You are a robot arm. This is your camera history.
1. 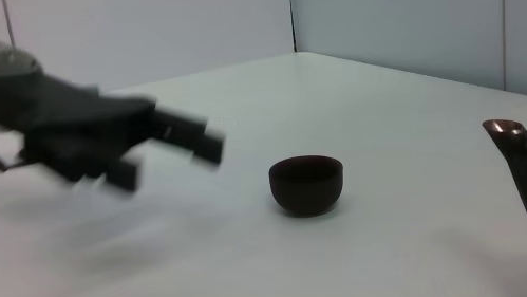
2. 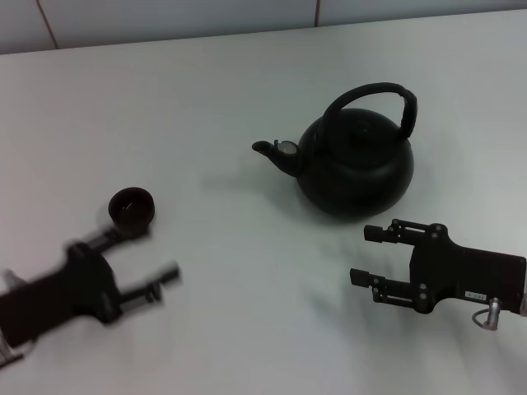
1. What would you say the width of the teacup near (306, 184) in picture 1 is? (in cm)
4.9 cm.
